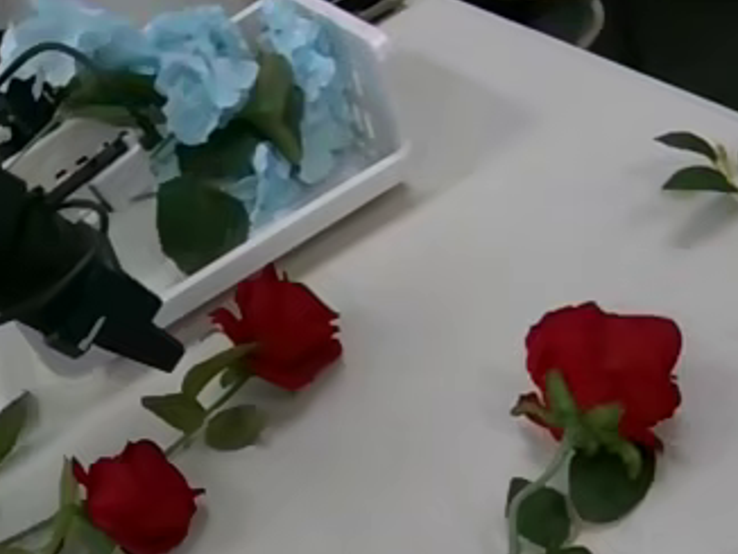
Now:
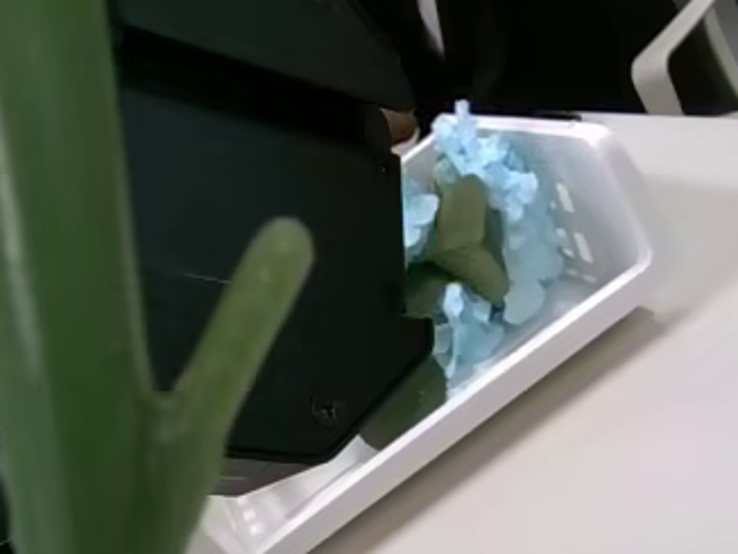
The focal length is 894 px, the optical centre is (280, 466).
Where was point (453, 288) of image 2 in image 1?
[262, 147]
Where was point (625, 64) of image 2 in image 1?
out of view
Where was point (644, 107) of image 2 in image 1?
out of view
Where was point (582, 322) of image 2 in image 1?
[352, 192]
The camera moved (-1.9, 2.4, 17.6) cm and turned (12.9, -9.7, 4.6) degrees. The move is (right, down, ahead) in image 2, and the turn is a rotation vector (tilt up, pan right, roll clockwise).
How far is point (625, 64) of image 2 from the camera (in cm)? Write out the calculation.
Same point in image 1: out of view, so can't triangulate
Depth by eye ≈ 118.9 cm
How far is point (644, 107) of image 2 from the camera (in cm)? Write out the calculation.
Same point in image 1: out of view, so can't triangulate
Depth by eye ≈ 117.7 cm
